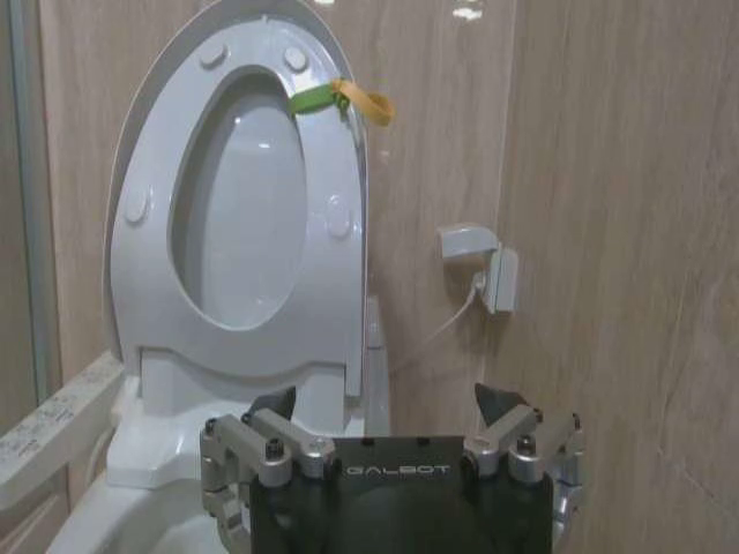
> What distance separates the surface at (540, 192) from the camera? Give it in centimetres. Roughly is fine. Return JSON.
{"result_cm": 72}
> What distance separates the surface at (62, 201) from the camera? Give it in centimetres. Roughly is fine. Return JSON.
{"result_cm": 89}
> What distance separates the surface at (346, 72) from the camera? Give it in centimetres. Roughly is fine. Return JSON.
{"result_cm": 57}
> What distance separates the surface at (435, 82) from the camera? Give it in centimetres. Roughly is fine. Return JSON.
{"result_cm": 85}
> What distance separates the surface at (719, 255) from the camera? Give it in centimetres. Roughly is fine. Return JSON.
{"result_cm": 34}
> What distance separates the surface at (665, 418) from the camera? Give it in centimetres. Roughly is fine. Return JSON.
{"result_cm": 39}
